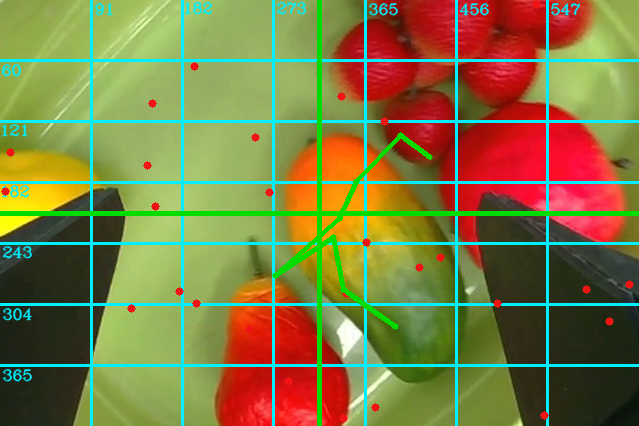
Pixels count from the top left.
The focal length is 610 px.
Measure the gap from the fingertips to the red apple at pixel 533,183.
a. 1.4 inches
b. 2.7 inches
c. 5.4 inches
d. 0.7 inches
c
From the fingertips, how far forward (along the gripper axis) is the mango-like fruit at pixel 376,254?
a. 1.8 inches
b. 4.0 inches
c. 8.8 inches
a
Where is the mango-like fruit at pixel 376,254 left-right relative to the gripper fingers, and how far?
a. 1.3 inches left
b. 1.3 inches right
b
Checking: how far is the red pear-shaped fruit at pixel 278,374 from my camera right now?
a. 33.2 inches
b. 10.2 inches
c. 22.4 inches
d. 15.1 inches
b
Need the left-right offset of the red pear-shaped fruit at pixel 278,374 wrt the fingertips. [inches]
0.4 inches left
